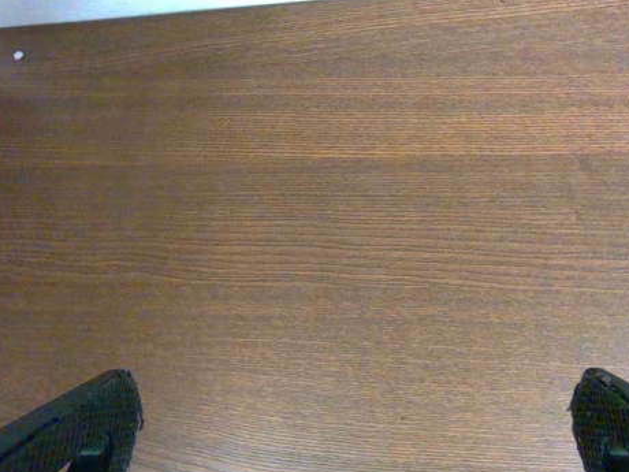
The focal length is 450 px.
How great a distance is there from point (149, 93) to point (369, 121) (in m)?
0.211

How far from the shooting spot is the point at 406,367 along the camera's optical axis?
1.081 feet

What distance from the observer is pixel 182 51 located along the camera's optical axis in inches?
16.76

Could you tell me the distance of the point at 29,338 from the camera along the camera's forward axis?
1.383ft

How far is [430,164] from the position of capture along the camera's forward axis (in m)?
0.347

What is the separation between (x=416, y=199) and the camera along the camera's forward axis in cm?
34.6

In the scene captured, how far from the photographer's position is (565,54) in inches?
13.01

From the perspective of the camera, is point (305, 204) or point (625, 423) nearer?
point (625, 423)

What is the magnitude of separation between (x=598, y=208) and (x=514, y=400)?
6.06 inches

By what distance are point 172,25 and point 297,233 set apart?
0.239 m

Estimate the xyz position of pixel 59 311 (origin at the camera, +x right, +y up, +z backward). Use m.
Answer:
(-0.224, -0.067, -0.417)

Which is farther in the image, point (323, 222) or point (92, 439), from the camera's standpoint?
point (323, 222)

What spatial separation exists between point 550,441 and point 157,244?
347mm

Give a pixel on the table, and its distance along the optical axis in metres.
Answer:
(361, 192), 0.359 metres

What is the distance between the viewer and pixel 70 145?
44.2 centimetres

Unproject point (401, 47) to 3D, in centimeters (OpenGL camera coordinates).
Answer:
(7.4, 16.0, -36.8)

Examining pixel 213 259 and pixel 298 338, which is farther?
pixel 213 259

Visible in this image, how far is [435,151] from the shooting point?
13.68 inches
